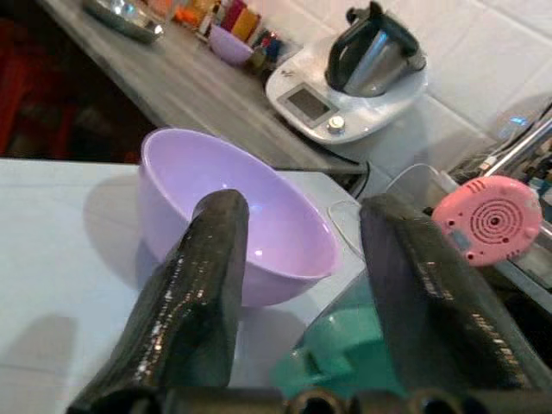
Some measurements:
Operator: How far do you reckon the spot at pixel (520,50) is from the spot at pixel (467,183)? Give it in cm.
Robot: 53.5 cm.
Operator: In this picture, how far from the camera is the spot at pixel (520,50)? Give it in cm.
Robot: 82.4 cm.
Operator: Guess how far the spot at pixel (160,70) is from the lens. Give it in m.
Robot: 0.574 m.
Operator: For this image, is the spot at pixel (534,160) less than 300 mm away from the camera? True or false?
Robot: False.
